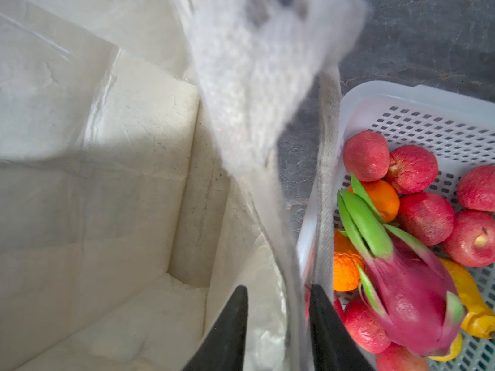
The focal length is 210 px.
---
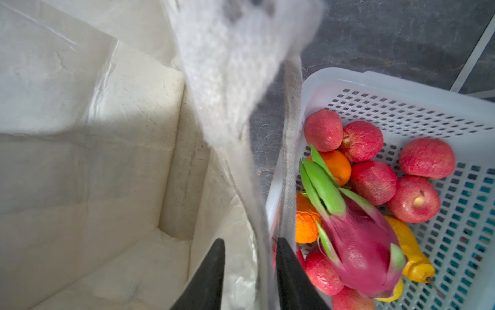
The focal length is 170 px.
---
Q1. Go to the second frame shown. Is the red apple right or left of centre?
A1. right

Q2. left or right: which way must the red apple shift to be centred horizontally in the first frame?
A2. left

